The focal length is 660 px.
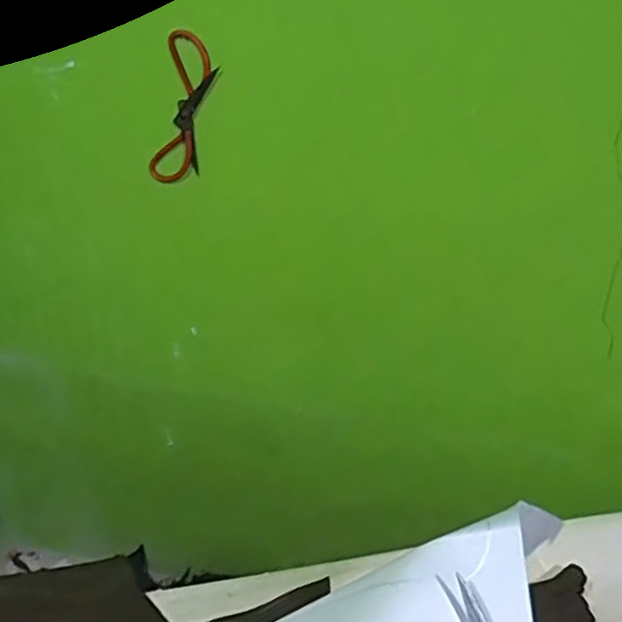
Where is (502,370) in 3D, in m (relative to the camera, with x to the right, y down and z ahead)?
(0.340, 0.106, 1.176)

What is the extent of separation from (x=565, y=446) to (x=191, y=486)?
763 millimetres

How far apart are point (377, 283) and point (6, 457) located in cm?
85.4

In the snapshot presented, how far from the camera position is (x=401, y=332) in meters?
1.19

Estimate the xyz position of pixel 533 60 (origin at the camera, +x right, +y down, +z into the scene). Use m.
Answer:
(0.307, -0.346, 0.917)

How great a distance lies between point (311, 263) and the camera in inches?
43.43

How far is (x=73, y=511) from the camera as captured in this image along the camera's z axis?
4.787 ft

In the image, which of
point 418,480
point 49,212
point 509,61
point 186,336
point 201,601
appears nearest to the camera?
point 201,601

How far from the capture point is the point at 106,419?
131.2 centimetres

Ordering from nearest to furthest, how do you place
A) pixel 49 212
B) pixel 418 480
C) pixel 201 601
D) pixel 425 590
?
pixel 425 590 < pixel 201 601 < pixel 49 212 < pixel 418 480

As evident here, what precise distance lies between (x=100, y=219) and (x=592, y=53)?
2.447 feet

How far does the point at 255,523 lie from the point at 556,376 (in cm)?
73.7

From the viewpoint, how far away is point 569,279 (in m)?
1.04

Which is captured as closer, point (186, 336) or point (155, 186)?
point (155, 186)

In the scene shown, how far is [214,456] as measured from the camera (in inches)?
54.13

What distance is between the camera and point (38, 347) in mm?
1204

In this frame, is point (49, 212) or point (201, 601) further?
point (49, 212)

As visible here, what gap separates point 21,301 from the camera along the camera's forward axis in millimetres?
1134

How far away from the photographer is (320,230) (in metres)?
1.09

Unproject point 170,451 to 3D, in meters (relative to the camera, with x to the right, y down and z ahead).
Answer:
(-0.288, 0.288, 1.357)

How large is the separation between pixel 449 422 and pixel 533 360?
0.699 feet

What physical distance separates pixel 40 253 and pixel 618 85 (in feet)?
2.90

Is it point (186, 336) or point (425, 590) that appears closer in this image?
point (425, 590)
